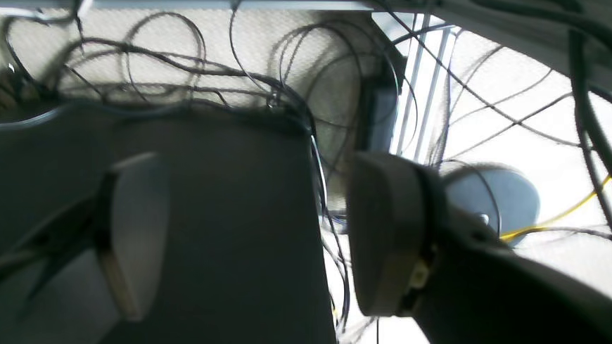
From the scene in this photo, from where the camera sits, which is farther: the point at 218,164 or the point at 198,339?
the point at 218,164

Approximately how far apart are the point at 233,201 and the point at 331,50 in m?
0.32

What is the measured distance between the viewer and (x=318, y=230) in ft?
1.21

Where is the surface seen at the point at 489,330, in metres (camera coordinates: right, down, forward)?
(0.034, 0.029, 0.072)

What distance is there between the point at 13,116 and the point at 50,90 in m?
0.09

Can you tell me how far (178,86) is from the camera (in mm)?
622

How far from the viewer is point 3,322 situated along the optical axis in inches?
2.24

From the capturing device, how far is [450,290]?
81 millimetres

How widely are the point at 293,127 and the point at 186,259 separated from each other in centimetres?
32.8

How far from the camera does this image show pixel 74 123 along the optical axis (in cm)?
52.6

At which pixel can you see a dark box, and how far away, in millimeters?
(231, 240), 339 millimeters

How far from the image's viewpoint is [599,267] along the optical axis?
2.695 feet

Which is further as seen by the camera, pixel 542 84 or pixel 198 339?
pixel 542 84

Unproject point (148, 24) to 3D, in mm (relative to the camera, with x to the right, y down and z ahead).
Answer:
(-241, -224, 578)

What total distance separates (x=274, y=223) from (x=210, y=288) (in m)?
0.10

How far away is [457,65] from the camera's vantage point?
0.64 meters

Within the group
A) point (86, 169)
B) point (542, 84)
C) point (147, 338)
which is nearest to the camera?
point (147, 338)

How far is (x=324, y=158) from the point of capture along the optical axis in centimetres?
68.0
